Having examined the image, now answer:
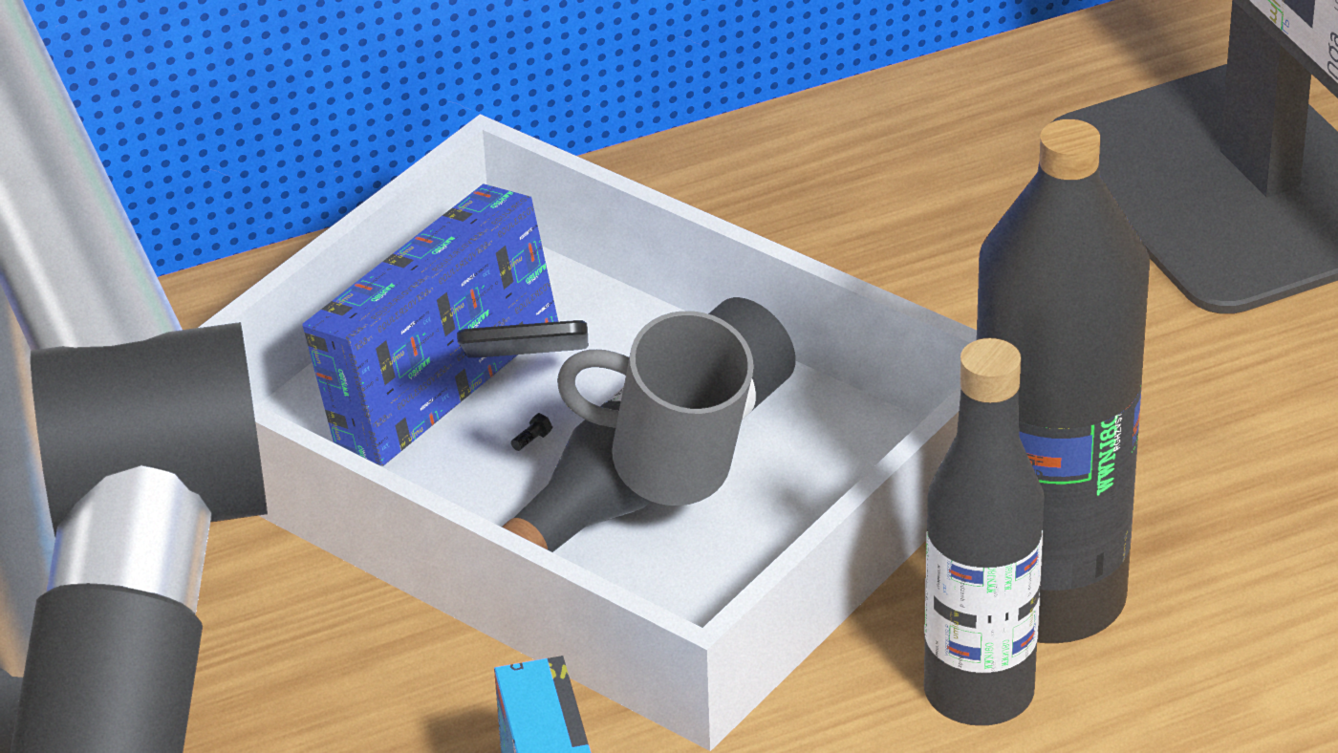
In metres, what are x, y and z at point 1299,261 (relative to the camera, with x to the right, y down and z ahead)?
(0.386, -0.070, 2.262)

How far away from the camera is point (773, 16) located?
2524mm

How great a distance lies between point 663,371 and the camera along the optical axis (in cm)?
205.6

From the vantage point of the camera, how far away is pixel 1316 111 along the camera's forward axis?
2383 millimetres

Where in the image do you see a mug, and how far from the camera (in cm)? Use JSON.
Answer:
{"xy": [660, 431], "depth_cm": 199.8}

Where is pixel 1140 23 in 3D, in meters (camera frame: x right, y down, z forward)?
(0.316, -0.237, 2.481)

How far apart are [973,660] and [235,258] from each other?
0.607 metres

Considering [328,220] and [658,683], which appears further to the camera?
[328,220]

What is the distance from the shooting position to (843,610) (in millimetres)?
2039

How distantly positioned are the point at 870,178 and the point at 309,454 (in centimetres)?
47.5

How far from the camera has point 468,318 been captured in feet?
7.123

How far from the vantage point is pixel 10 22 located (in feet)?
4.879

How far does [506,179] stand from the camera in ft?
7.526

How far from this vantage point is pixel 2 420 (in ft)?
5.536

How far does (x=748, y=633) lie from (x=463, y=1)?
61.6cm

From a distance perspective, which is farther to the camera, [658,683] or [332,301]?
[332,301]

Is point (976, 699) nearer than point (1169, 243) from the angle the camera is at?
Yes

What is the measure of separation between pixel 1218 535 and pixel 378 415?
483 mm
